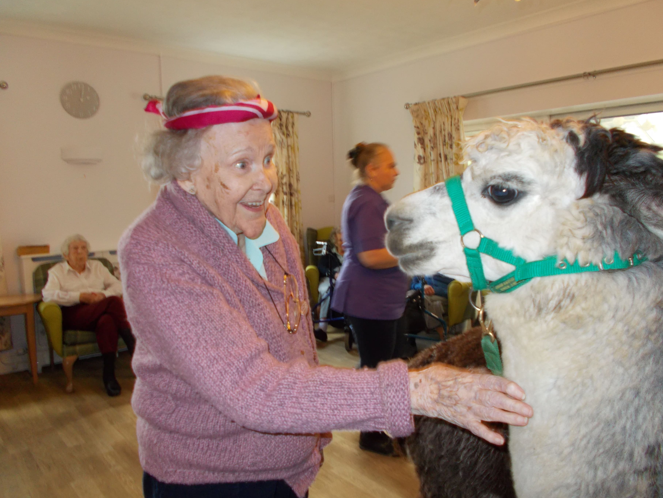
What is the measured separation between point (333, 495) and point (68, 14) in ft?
15.6

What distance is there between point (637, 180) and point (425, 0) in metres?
3.95

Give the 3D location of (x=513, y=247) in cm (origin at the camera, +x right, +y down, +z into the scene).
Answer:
(36, 0, 90)

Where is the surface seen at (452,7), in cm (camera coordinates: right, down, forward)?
(114, -228, 436)

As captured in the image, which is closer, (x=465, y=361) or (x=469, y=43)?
(x=465, y=361)

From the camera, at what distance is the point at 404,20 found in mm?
4728

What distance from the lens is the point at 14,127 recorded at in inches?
185

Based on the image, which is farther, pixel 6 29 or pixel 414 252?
pixel 6 29

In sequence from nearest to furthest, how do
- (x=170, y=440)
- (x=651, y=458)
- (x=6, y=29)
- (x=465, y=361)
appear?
(x=651, y=458)
(x=170, y=440)
(x=465, y=361)
(x=6, y=29)

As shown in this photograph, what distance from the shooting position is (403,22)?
476cm

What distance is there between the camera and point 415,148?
18.8 ft

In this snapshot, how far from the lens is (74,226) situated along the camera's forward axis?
5116 millimetres

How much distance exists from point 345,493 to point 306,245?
445cm

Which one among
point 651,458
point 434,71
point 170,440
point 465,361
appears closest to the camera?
point 651,458

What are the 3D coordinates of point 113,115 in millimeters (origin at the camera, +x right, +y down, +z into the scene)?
(-2468, -1508, 5264)

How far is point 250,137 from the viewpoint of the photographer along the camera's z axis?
3.51 ft

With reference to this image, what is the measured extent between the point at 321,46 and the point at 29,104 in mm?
3253

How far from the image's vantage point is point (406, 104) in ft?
19.4

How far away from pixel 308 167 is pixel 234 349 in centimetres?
639

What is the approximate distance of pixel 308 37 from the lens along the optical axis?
5263mm

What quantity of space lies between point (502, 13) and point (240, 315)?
4.79 m

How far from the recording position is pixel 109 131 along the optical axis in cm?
525
